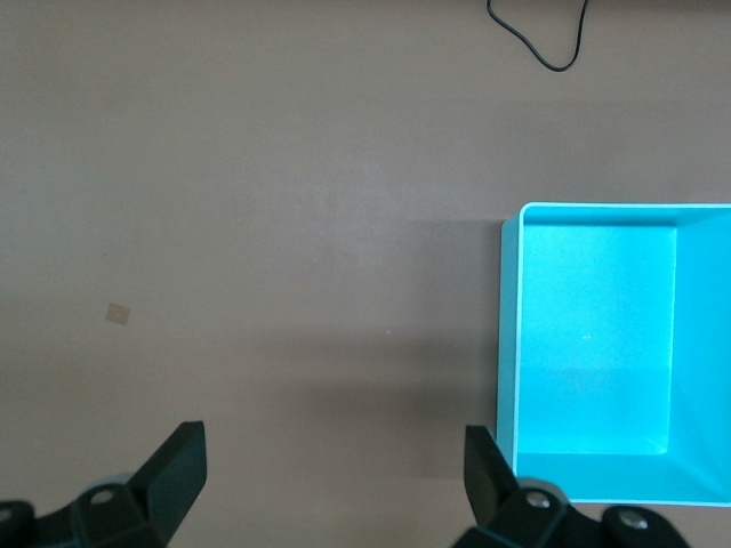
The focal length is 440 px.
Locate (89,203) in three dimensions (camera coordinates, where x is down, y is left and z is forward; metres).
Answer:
(-0.094, 0.363, 0.571)

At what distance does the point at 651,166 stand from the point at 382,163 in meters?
0.341

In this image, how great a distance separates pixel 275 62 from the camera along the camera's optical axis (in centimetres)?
56.0

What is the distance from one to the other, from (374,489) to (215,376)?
25.5 centimetres

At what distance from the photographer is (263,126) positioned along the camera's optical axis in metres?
0.563

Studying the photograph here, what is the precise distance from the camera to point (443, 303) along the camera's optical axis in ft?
1.855

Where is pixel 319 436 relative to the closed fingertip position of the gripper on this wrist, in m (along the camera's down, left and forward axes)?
(0.150, 0.053, 0.411)

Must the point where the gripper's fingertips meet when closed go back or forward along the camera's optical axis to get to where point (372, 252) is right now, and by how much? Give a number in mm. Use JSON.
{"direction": "forward", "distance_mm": 402}

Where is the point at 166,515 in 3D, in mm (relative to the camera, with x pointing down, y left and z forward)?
(66, 56, 121)

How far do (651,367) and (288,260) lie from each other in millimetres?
485

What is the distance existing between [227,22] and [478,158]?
36.3cm

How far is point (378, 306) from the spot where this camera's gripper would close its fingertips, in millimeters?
405

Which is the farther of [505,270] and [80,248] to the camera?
[80,248]

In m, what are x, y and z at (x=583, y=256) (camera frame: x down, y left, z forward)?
(-0.025, -0.272, 0.558)

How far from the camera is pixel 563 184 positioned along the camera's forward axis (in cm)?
55.7

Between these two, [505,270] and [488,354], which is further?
[488,354]

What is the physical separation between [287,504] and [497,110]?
0.578 metres

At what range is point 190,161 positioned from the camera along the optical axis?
56.7cm

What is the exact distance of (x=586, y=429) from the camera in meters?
0.566

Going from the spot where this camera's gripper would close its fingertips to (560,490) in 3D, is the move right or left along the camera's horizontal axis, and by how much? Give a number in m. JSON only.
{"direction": "right", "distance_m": 0.221}

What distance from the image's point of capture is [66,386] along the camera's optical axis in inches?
22.83

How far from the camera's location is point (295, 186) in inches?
22.24

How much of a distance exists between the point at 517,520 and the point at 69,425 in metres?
0.663

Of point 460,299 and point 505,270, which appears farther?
point 460,299

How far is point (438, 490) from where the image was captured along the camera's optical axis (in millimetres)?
573
